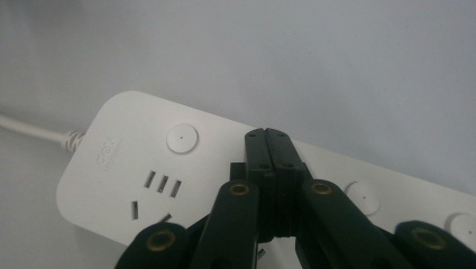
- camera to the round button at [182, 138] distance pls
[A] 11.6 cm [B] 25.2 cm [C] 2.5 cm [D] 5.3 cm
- [A] 11.6 cm
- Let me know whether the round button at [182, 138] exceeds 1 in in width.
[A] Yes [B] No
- [B] No
